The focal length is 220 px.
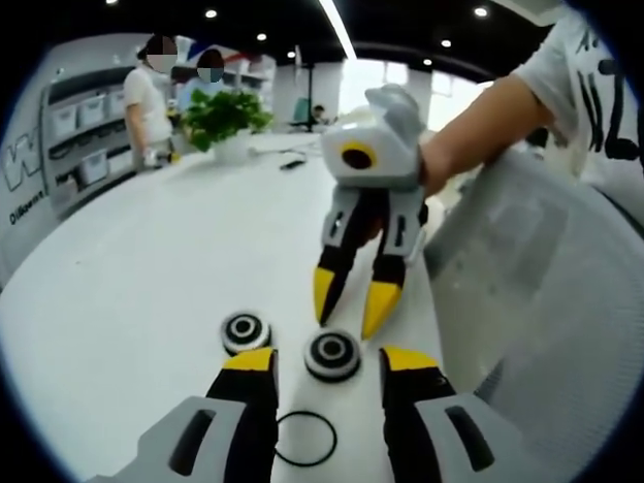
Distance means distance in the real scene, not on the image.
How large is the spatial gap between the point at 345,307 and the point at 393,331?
5.3 cm

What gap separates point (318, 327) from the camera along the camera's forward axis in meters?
0.18

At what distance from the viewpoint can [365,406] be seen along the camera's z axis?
0.12m

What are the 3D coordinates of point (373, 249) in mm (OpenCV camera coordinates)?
(69, 10, 290)

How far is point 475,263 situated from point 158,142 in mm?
1317

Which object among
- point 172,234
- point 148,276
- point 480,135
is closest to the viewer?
point 480,135

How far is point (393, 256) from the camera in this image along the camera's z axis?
0.530 ft

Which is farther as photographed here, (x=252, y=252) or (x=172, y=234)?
(x=172, y=234)

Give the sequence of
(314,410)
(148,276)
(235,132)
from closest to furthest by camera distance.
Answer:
(314,410) → (148,276) → (235,132)

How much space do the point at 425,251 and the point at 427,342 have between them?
166 millimetres

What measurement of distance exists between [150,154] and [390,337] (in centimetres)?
115.2

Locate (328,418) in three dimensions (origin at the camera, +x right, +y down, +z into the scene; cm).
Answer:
(0.4, 12.1, 11.4)

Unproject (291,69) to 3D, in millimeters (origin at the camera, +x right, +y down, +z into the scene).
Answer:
(-735, -4075, 3992)

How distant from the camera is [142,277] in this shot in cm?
22.0

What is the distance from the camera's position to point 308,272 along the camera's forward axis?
24.6cm

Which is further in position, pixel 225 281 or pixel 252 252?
pixel 252 252

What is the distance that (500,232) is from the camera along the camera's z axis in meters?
0.19

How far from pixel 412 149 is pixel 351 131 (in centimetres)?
5.1

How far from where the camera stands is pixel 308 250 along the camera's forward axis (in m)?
0.28

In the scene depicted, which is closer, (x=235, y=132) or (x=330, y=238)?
(x=330, y=238)

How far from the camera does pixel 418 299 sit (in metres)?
0.21

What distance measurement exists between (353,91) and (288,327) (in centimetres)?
537.9

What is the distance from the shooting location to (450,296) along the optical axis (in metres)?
0.24
